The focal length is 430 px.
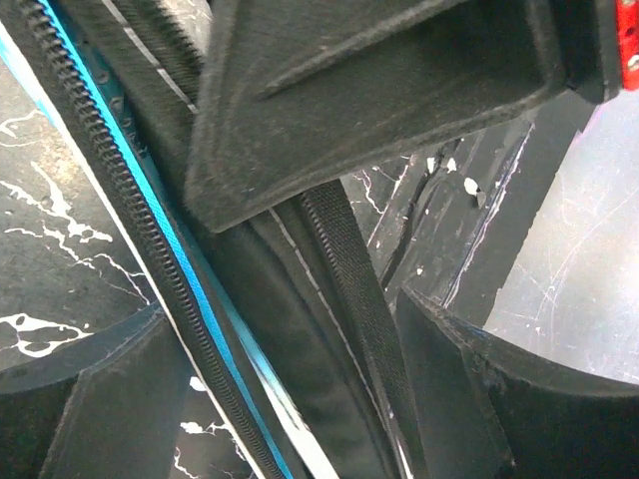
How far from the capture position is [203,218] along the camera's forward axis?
10.4 centimetres

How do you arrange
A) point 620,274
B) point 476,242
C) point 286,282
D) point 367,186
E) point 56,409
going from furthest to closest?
1. point 620,274
2. point 476,242
3. point 367,186
4. point 286,282
5. point 56,409

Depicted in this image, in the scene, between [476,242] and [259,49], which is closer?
[259,49]

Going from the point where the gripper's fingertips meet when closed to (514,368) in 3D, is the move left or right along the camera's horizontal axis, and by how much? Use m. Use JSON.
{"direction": "right", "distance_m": 0.044}

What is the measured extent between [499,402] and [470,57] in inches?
2.45

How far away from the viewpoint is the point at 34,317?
0.263 m

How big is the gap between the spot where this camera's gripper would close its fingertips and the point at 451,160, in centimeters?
28.1

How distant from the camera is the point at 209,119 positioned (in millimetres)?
88

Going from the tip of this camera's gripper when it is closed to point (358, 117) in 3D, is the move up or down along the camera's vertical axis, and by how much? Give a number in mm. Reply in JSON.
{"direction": "up", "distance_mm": 45}

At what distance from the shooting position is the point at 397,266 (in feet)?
1.238

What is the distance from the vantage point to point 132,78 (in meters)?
0.091

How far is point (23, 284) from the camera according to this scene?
258 millimetres

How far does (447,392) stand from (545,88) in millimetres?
64

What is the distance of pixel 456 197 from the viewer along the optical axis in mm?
392

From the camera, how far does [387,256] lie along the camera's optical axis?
372mm

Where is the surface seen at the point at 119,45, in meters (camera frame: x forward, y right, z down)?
(0.089, -0.042, -0.040)

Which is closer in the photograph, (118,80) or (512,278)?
(118,80)

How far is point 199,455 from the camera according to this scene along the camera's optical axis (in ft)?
1.049

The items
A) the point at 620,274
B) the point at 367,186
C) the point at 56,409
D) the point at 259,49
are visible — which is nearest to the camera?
the point at 56,409

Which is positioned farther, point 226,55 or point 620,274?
point 620,274

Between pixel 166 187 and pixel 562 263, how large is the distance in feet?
1.504

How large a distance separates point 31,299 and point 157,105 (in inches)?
9.06

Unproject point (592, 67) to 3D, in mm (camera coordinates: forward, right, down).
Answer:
(67, 42, -26)

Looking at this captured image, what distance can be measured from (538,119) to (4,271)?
45.0 cm

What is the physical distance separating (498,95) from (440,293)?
1.099 feet

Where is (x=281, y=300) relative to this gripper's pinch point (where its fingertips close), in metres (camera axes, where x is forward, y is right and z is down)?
(-0.029, -0.003, -0.002)

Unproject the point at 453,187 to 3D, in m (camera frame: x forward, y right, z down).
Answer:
(0.389, 0.119, -0.047)
